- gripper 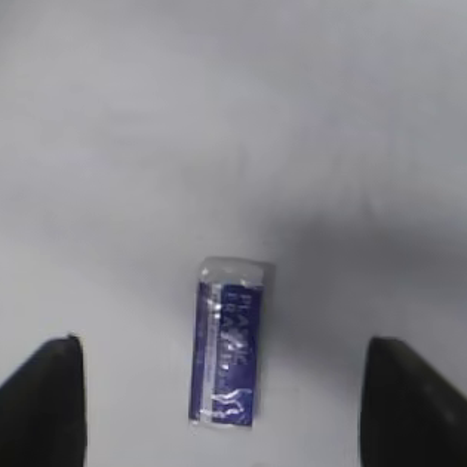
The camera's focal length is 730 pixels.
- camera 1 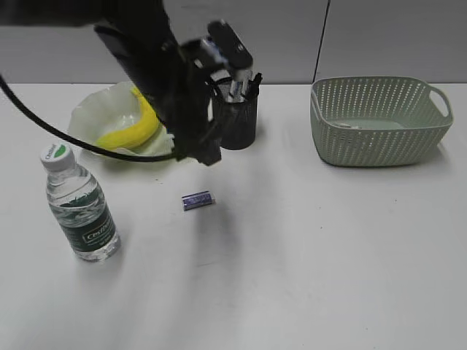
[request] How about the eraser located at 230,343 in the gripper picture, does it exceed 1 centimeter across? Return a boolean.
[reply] true
